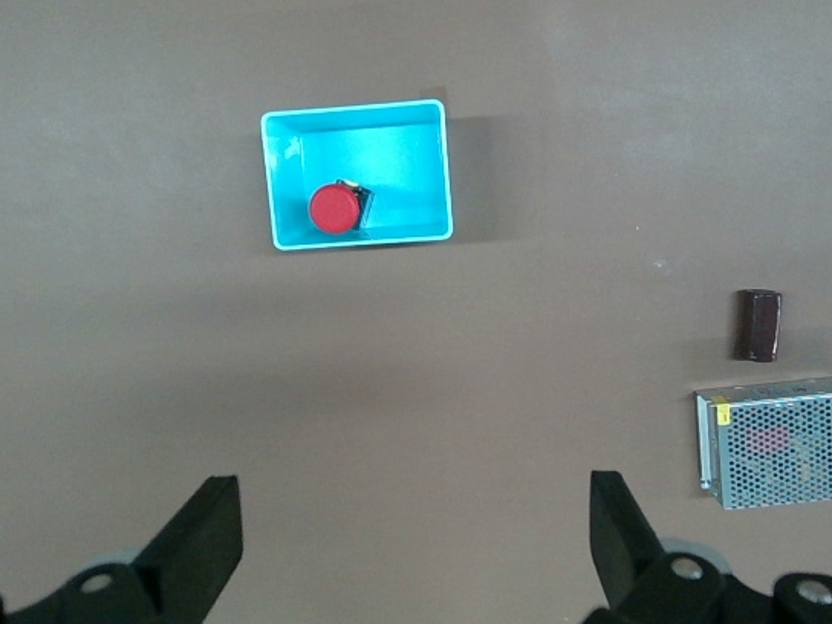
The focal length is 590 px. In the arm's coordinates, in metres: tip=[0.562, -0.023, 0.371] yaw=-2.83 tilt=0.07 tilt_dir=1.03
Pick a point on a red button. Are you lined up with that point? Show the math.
Red button: pixel (331, 210)
Going straight down, the gripper lands at: (465, 276)
Error right in the picture ≈ -0.100 m
Error up in the picture ≈ 0.066 m
Picture right, in the arm's axes = (cos(yaw), sin(yaw)) = (cos(-2.83), sin(-2.83)) = (-0.952, -0.307)
Picture up, in the arm's axes = (-sin(yaw), cos(yaw)) = (0.307, -0.952)
Move = error right · picture right + error up · picture up = -0.100 · (-0.952, -0.307) + 0.066 · (0.307, -0.952) = (0.115, -0.032) m
Target = tip + move = (0.562, -0.023) + (0.115, -0.032) = (0.677, -0.055) m
Length of the move = √(0.115² + (-0.032)²) = 0.119 m
Lined up (within 0.02 m)? 0.119 ≥ 0.02, so no
